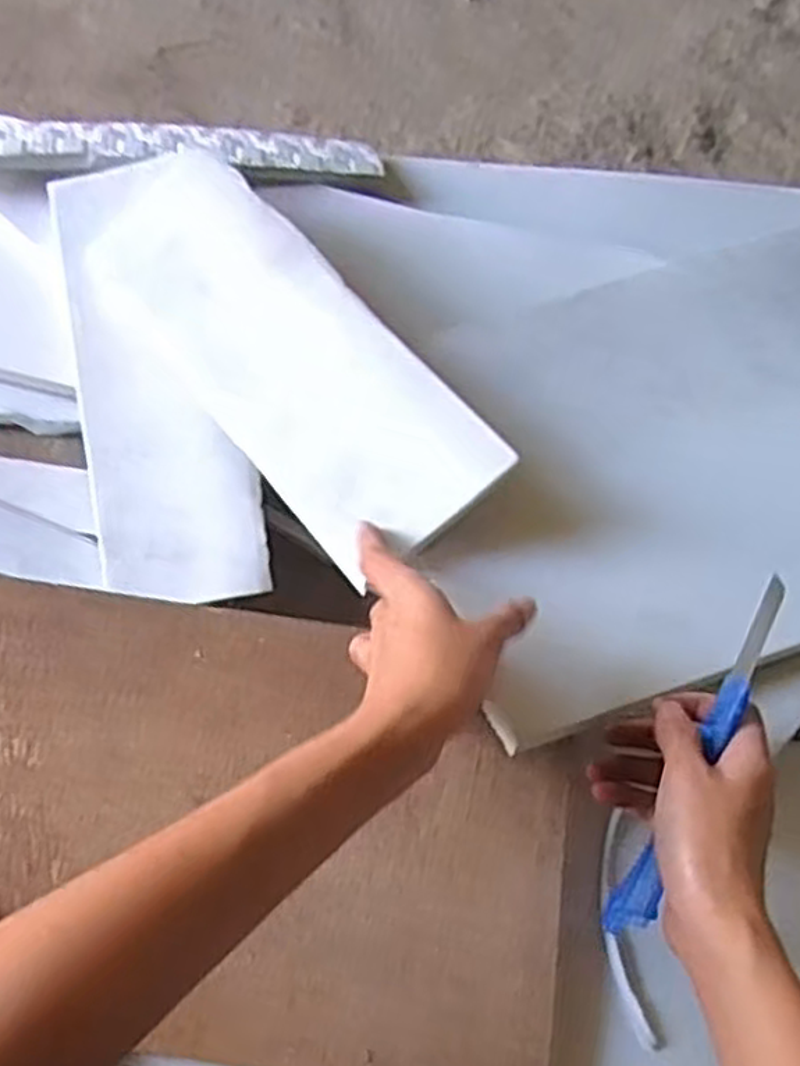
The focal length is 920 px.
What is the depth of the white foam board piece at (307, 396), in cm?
52.4
